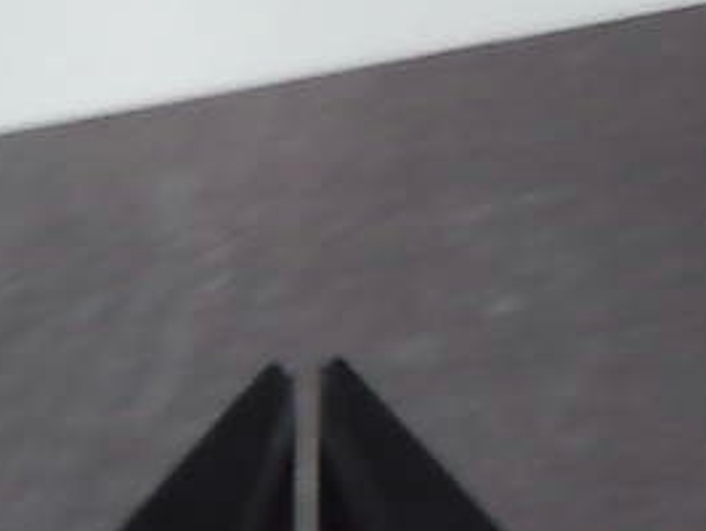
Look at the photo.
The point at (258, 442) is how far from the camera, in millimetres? Somewhere near 105 mm.
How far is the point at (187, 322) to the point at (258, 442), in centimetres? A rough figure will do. About 50 cm.
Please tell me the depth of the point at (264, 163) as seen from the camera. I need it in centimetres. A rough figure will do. I'd estimate 71 cm.
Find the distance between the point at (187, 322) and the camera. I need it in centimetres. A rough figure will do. 60 cm or so.
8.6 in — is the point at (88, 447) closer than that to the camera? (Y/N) N
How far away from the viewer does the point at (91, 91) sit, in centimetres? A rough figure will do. Close to 83 cm.
